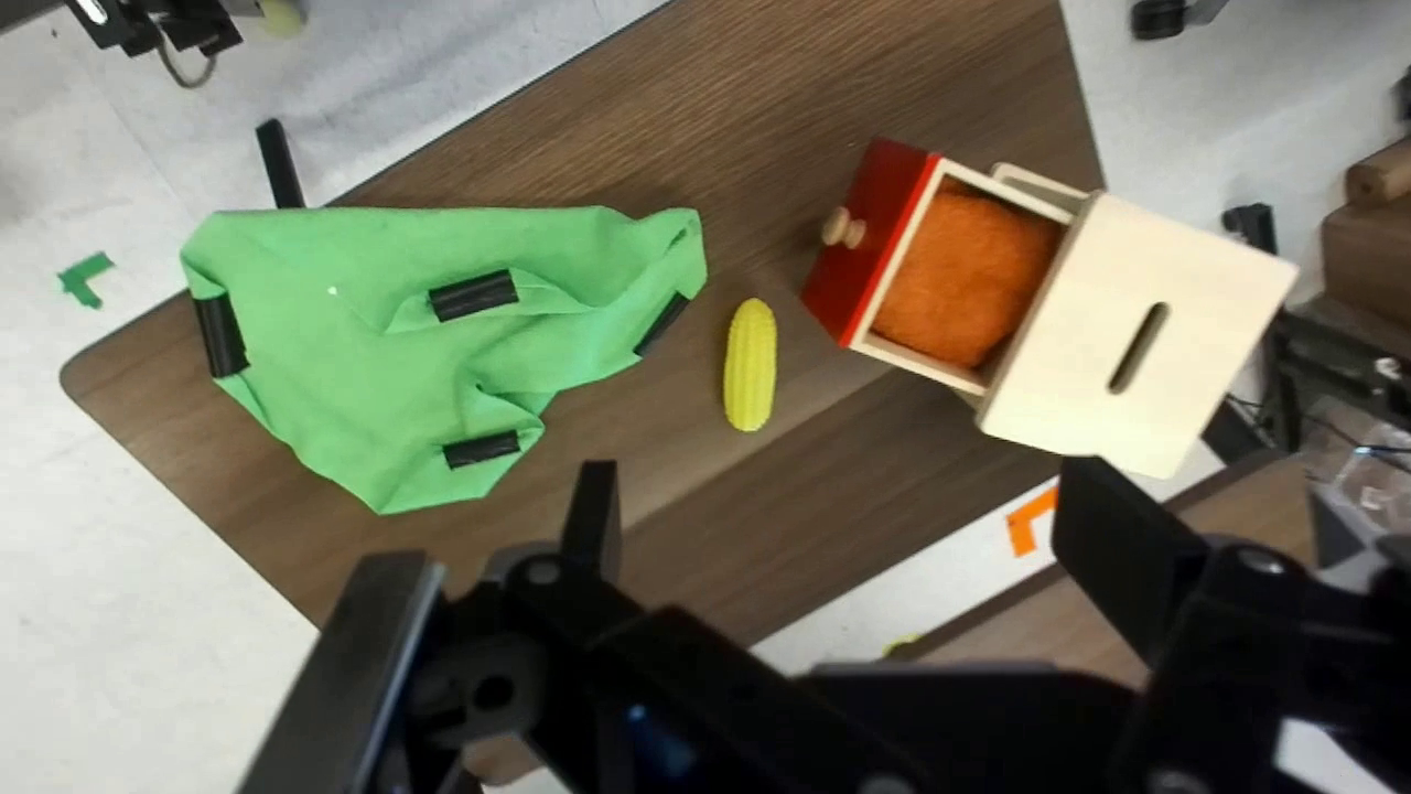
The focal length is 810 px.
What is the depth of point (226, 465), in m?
0.50
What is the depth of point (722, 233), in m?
0.50
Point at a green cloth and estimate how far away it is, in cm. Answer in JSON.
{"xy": [375, 330], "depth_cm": 47.9}
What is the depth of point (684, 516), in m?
0.58
